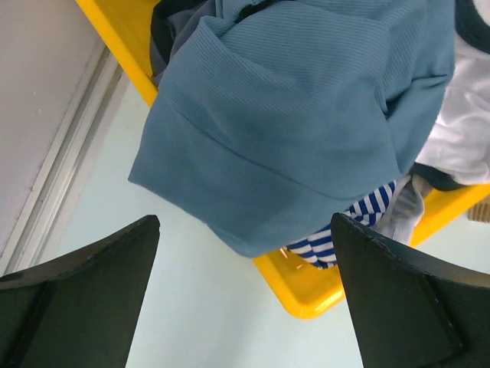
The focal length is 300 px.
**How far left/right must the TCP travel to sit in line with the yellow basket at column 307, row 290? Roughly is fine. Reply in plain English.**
Laterally, the yellow basket at column 307, row 290 lies away from the gripper tips by 5 centimetres right.

